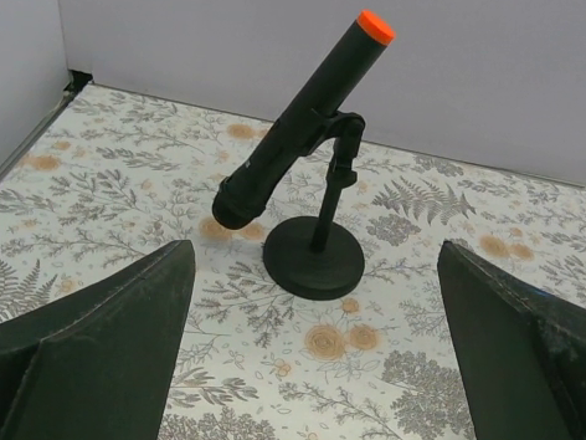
Operator: Tell me the distance between the surface at (279, 259) and the surface at (414, 327). Use inches. A rough figure will do.
Robot: About 6 inches.
Operator: Is the surface at (349, 183) in excess of 8 inches from the lens?
Robot: Yes.
Operator: Estimate the camera's range to the surface at (279, 259). Use inches. A rough figure will do.
Robot: About 21 inches.
Operator: Is the surface at (32, 251) nearer than 35 inches to the camera or not?
Robot: Yes.
Operator: Not the pixel distance, the real one: how far is the surface at (566, 88) from the surface at (32, 251)? Use inches. A rough figure will do.
Robot: About 29 inches.
Operator: Estimate how far the surface at (349, 183) lies from the surface at (397, 32) in the physical scene. Use inches. A rough figure will do.
Robot: About 13 inches.
